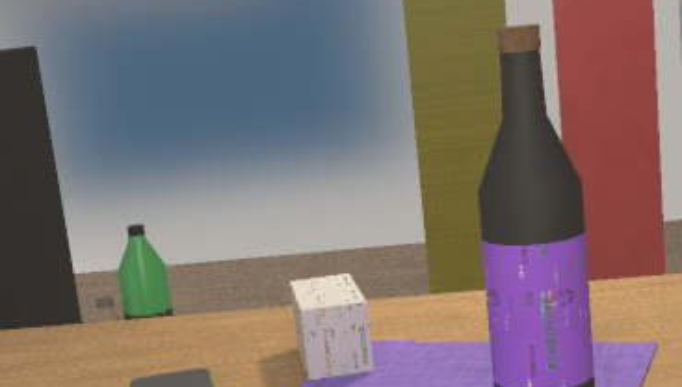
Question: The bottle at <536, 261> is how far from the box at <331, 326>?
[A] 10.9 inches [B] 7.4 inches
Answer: A

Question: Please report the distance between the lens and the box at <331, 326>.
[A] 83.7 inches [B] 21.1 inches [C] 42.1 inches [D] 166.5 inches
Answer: C

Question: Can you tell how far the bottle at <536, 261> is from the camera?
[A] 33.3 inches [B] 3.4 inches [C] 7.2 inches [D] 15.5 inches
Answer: A

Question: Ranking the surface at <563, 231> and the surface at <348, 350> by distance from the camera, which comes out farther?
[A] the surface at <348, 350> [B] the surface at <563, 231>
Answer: A

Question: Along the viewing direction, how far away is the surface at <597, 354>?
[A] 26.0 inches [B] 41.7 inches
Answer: B

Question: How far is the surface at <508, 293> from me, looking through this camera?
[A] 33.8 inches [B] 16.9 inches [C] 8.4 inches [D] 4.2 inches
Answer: A

